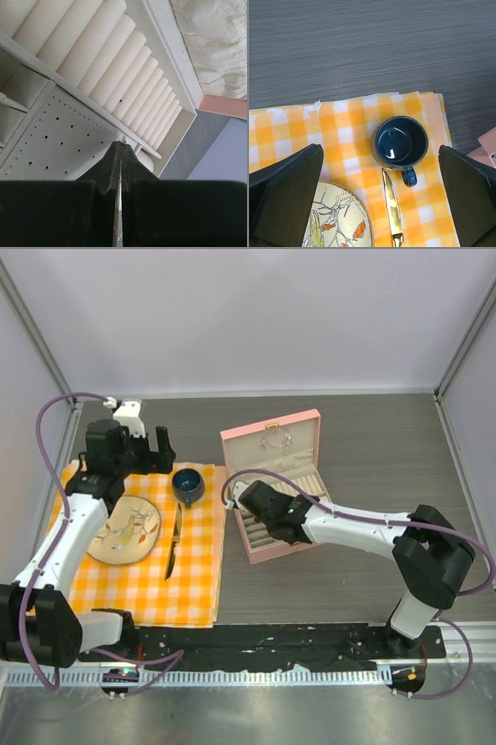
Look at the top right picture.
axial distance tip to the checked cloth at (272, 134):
11.3 centimetres
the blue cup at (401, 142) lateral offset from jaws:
right 3.2 centimetres
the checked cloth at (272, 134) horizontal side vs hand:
left
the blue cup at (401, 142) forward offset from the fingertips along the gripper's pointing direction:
11.3 centimetres
